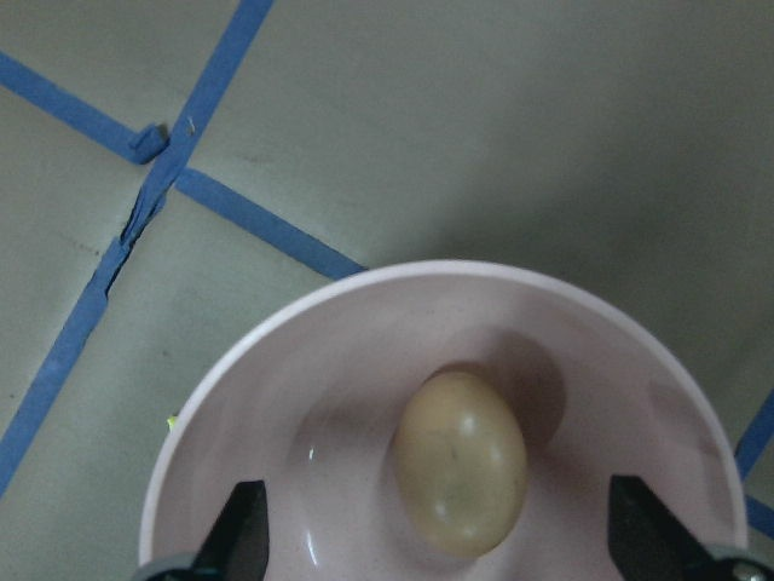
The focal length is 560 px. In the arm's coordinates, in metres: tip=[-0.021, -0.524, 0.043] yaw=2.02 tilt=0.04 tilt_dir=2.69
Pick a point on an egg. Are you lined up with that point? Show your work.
Egg: at (457, 442)
Going straight down, the gripper lands at: (430, 480)
Error right in the picture ≈ 0.009 m
Error up in the picture ≈ 0.011 m
Picture right, in the arm's axes = (cos(yaw), sin(yaw)) = (cos(2.02), sin(2.02)) = (-0.434, 0.901)
Picture up, in the arm's axes = (-sin(yaw), cos(yaw)) = (-0.901, -0.434)
Move = error right × picture right + error up × picture up = 0.009 × (-0.434, 0.901) + 0.011 × (-0.901, -0.434) = (-0.014, 0.003) m
New position = tip + move = (-0.021, -0.524) + (-0.014, 0.003) = (-0.035, -0.521) m
Distance to move = √((-0.014)² + 0.003²) = 0.014 m
Lined up (within 0.02 m)? 0.014 < 0.02, so yes
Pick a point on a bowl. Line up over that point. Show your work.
Bowl: at (296, 410)
Going straight down, the gripper lands at: (430, 480)
Error right in the picture ≈ -0.043 m
Error up in the picture ≈ 0.015 m
Picture right, in the arm's axes = (cos(yaw), sin(yaw)) = (cos(2.02), sin(2.02)) = (-0.434, 0.901)
Picture up, in the arm's axes = (-sin(yaw), cos(yaw)) = (-0.901, -0.434)
Move = error right × picture right + error up × picture up = -0.043 × (-0.434, 0.901) + 0.015 × (-0.901, -0.434) = (0.005, -0.045) m
New position = tip + move = (-0.021, -0.524) + (0.005, -0.045) = (-0.016, -0.569) m
Distance to move = √(0.005² + (-0.045)²) = 0.045 m
Lined up already (within 0.02 m)? 0.045 ≥ 0.02, so no
